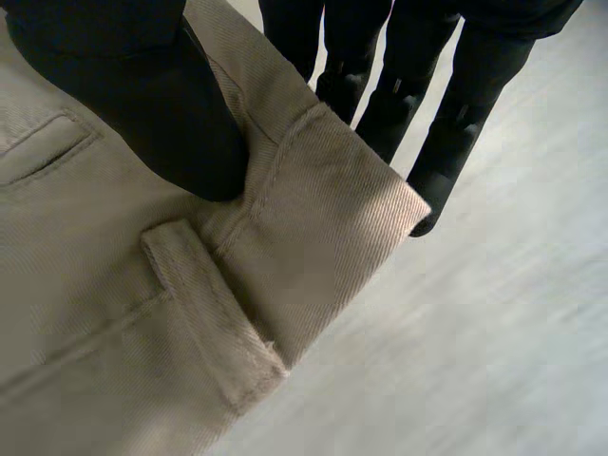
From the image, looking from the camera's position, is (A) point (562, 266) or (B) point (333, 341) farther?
(A) point (562, 266)

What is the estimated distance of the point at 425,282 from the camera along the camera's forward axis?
1.877 feet

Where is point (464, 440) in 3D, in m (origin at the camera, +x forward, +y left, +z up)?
(0.486, -0.214, -0.283)

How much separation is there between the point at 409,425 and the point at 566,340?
12.02 inches

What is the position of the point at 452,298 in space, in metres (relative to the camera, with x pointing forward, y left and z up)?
(0.570, -0.232, -0.113)

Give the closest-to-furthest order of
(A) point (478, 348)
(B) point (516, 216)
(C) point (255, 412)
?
(C) point (255, 412)
(A) point (478, 348)
(B) point (516, 216)

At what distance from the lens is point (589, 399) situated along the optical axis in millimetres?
548

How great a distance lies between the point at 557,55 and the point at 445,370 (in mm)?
854

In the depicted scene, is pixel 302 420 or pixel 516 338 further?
pixel 516 338

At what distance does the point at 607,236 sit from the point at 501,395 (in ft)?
1.335

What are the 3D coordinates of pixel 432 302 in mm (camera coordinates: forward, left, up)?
(561, -198, -117)

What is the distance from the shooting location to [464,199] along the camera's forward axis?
659mm

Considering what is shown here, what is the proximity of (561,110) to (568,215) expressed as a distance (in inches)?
11.11

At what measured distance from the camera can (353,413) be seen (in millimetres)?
472

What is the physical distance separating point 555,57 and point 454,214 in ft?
1.963

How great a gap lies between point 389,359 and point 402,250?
0.550ft

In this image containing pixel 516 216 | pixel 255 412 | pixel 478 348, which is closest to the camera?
pixel 255 412

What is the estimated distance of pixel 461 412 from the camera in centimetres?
50.0

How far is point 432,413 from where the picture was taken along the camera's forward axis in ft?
1.614

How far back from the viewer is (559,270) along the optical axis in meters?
0.638

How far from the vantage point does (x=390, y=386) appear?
496 millimetres

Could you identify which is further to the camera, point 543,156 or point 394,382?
point 543,156

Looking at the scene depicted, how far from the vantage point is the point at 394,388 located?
1.627 ft
